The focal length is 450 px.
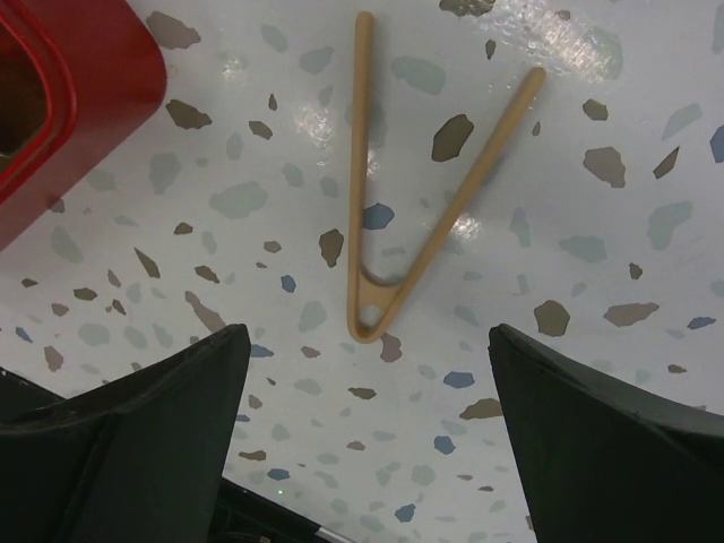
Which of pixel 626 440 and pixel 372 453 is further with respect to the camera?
pixel 372 453

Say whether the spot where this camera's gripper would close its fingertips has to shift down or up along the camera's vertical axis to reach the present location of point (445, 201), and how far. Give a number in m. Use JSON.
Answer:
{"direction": "up", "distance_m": 0.050}

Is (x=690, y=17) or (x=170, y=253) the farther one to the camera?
(x=170, y=253)

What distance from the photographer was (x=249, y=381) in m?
0.257

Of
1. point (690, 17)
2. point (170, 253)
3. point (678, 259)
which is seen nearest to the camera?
point (690, 17)

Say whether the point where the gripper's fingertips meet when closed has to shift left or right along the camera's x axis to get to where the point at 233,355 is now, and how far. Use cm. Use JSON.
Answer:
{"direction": "left", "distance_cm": 3.7}

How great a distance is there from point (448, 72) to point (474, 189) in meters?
0.046

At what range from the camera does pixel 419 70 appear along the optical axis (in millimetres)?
166

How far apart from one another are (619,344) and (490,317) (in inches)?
2.50

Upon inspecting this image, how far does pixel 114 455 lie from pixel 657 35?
0.639ft

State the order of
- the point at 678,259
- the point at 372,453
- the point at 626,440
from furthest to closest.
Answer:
the point at 372,453 > the point at 678,259 > the point at 626,440

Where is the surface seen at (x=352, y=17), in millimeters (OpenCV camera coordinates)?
(-7, -94, 160)

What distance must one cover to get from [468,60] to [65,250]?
0.707 ft

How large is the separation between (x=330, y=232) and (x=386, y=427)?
0.412ft

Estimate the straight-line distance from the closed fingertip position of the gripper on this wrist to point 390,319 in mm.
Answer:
69

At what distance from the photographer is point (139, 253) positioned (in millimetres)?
223

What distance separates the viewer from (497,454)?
261 mm

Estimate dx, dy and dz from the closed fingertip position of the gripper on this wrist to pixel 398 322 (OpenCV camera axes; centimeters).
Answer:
(1.5, 0.4, 7.4)

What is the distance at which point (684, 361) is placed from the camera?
0.213 metres

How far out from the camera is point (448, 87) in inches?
6.59

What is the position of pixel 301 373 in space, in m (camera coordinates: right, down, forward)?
(-0.039, 0.053, 0.249)

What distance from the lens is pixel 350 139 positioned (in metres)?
0.182

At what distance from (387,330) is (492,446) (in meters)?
0.099

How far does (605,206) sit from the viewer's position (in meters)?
0.181

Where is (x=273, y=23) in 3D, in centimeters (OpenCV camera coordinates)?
(-3.6, -9.5, 16.4)

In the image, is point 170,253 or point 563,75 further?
point 170,253

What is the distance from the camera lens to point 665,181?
174mm
